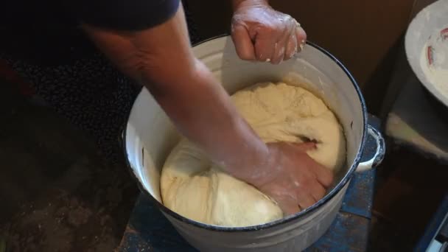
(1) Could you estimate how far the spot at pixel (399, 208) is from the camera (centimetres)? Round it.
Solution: Maybe 150cm.
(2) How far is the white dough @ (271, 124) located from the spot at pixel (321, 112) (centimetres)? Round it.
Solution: Somewhere around 10cm.
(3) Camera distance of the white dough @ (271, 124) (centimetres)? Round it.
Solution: It's 120cm away.
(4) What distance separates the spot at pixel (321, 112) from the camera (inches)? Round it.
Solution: I'd estimate 47in.
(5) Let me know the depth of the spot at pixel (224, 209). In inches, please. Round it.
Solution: 41in or so.
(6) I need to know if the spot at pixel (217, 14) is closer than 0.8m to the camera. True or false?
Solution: false
